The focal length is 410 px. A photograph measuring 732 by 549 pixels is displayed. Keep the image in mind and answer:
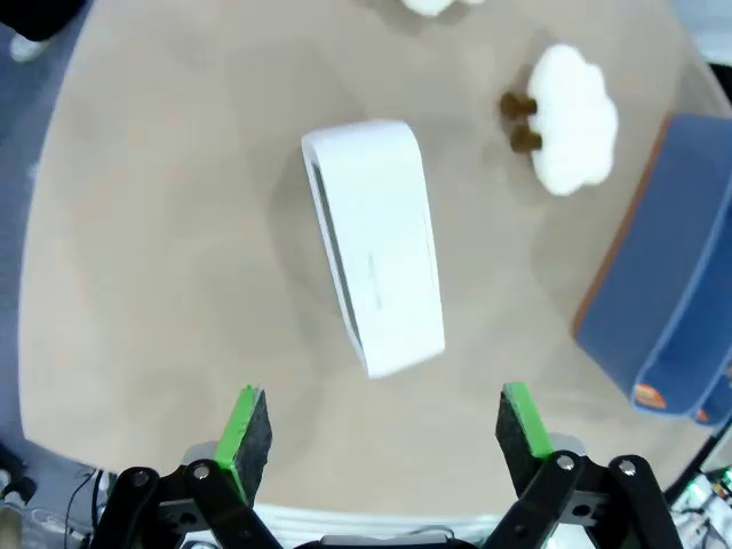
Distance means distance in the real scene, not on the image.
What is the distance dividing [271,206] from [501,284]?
18.3 cm

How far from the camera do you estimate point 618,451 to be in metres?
0.50

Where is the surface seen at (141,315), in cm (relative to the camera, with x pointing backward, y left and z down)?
(-24.4, 14.7, 2.2)

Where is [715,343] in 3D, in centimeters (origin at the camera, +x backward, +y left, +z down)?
(-34.7, -39.7, 7.1)

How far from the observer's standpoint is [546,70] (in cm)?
22.5

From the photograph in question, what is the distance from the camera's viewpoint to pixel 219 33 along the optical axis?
0.638 feet

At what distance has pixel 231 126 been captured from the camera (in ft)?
0.71

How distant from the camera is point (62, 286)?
0.22m

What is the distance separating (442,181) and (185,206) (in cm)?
16.3

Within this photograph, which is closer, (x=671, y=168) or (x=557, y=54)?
(x=557, y=54)

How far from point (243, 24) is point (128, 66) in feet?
0.23

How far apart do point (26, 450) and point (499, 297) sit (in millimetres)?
1464

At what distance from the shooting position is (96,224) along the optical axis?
214 mm

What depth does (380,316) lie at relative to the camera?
0.686 feet

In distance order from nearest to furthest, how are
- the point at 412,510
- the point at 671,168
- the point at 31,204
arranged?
the point at 31,204, the point at 671,168, the point at 412,510

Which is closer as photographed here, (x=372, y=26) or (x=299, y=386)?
(x=372, y=26)

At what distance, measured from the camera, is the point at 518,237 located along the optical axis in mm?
300

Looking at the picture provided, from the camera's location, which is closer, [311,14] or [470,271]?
[311,14]

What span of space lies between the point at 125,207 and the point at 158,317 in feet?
0.25

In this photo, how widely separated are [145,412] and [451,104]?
1.008 feet

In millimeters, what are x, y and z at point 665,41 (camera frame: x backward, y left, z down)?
(-266, -279, -223)

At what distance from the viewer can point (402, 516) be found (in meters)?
0.40

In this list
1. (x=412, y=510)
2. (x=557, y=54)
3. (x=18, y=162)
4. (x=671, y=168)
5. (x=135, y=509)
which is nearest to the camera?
(x=135, y=509)
